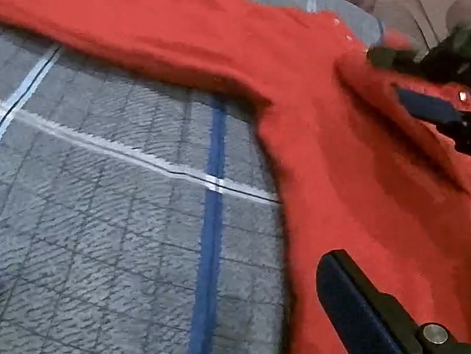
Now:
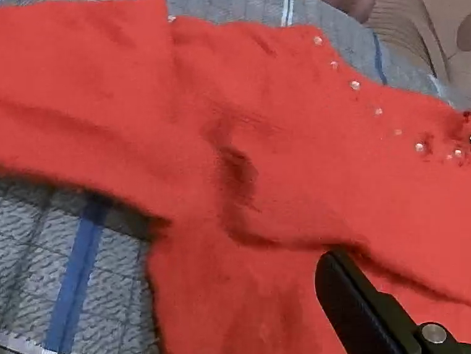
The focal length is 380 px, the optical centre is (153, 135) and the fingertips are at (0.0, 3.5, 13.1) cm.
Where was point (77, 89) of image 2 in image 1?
[196, 34]
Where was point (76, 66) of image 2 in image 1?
[192, 21]
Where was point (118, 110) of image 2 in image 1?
[224, 43]
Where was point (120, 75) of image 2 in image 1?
[221, 25]
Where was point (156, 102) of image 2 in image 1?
[245, 40]
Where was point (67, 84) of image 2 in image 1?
[189, 31]
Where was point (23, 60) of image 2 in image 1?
[155, 17]
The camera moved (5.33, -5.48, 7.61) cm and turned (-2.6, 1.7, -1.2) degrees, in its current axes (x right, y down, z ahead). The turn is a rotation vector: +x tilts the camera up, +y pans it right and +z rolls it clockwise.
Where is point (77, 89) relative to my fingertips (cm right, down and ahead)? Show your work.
In image 1: (196, 34)
Lens distortion: small
Without the rotation = (196, 34) rotated by (2.6, -1.7, 1.2) degrees = (187, 16)
Parallax in x = 187 − 77 = 110 px
Pixels from centre = 187 − 153 = 34 px
Depth = (focal length × move right − pixels from centre × move ahead) ÷ parallax = (380 × 5.33 − 34 × 7.61) ÷ 110 = (2025.4 − 258.74) ÷ 110 = 1766.66 ÷ 110 = 16.1 cm
Right of the camera = (x − centre x) × depth ÷ focal length = (77 − 153) × 16.1 ÷ 380 = -3.2 cm
Down from the camera = (y − centre y) × depth ÷ focal length = (89 − 135) × 16.1 ÷ 380 = -1.9 cm
Offset = (right, down, depth) − fingertips = (-3.2, -1.9, 16.1) − (0.0, 3.5, 13.1) = (-3.2, -5.4, 3.0) cm
Between the fingers? no
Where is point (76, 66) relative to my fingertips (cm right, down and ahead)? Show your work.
In image 1: (192, 21)
Lens distortion: small
Without the rotation = (192, 21) rotated by (2.6, -1.7, 1.2) degrees = (184, 3)
Parallax in x = 184 − 76 = 108 px
Pixels from centre = 184 − 153 = 31 px
Depth = (focal length × move right − pixels from centre × move ahead) ÷ parallax = (380 × 5.33 − 31 × 7.61) ÷ 108 = (2025.4 − 235.91) ÷ 108 = 1789.49 ÷ 108 = 16.6 cm
Right of the camera = (x − centre x) × depth ÷ focal length = (76 − 153) × 16.6 ÷ 380 = -3.4 cm
Down from the camera = (y − centre y) × depth ÷ focal length = (66 − 135) × 16.6 ÷ 380 = -3.0 cm
Offset = (right, down, depth) − fingertips = (-3.4, -3.0, 16.6) − (0.0, 3.5, 13.1) = (-3.4, -6.5, 3.5) cm
Between the fingers? no
